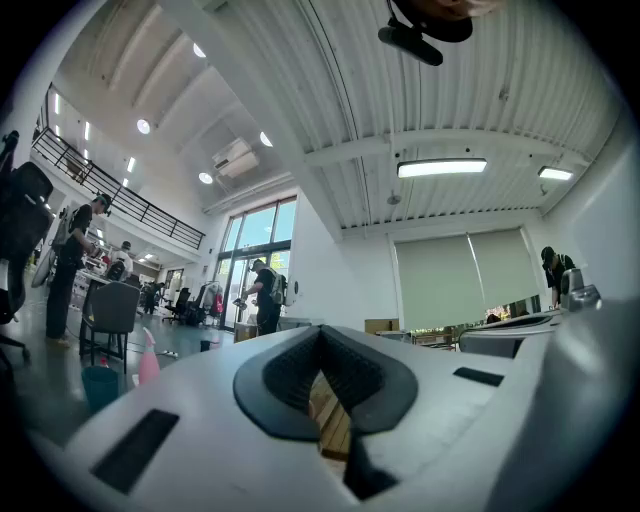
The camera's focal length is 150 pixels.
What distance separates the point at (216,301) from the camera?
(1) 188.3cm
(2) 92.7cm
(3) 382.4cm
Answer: (3)
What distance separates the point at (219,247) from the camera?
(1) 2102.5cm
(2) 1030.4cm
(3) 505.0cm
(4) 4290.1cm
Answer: (3)
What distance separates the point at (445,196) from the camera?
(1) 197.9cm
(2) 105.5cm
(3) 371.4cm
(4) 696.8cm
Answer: (1)
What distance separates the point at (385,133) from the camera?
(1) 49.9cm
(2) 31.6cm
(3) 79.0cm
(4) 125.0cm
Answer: (4)
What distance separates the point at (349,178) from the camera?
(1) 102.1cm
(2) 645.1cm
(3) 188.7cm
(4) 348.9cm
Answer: (3)
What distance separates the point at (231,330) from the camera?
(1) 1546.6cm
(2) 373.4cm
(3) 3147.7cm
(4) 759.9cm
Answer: (2)
